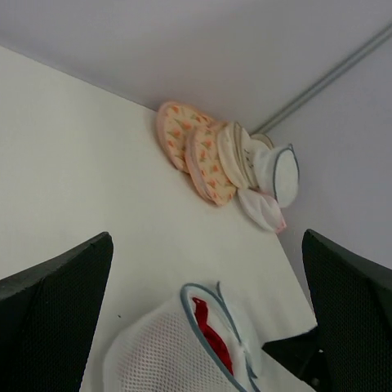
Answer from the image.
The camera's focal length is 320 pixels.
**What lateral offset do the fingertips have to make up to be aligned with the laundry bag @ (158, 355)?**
left by 0.048 m

